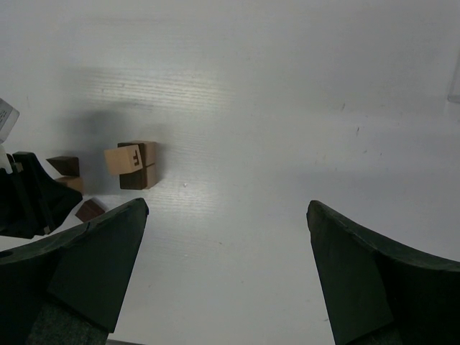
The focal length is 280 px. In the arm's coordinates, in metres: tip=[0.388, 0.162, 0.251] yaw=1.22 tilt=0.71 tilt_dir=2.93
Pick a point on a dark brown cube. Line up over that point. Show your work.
Dark brown cube: at (67, 165)
Going straight down, the gripper lands at: (254, 155)
Gap right in the picture: about -0.261 m
Gap up in the picture: about -0.016 m
Picture right, in the arm's axes = (cos(yaw), sin(yaw)) = (cos(1.22), sin(1.22)) = (0.344, 0.939)
Picture up, in the arm's axes = (-sin(yaw), cos(yaw)) = (-0.939, 0.344)
Move = gap right * picture right + gap up * picture up = -0.261 * (0.344, 0.939) + (-0.016) * (-0.939, 0.344) = (-0.075, -0.251) m
Goal = tip + move = (0.388, 0.162) + (-0.075, -0.251) = (0.313, -0.089) m
Distance to move = sqrt((-0.075)^2 + (-0.251)^2) = 0.262 m
Lined up to begin with (within 0.02 m)? 0.262 >= 0.02, so no
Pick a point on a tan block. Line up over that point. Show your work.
Tan block: at (122, 159)
Going straight down, the gripper lands at: (254, 155)
Gap right in the picture: about -0.146 m
Gap up in the picture: about 0.002 m
Picture right, in the arm's axes = (cos(yaw), sin(yaw)) = (cos(1.22), sin(1.22)) = (0.344, 0.939)
Picture up, in the arm's axes = (-sin(yaw), cos(yaw)) = (-0.939, 0.344)
Move = gap right * picture right + gap up * picture up = -0.146 * (0.344, 0.939) + 0.002 * (-0.939, 0.344) = (-0.052, -0.136) m
Goal = tip + move = (0.388, 0.162) + (-0.052, -0.136) = (0.336, 0.026) m
Distance to move = sqrt((-0.052)^2 + (-0.136)^2) = 0.146 m
Lined up to begin with (within 0.02 m)? 0.146 >= 0.02, so no
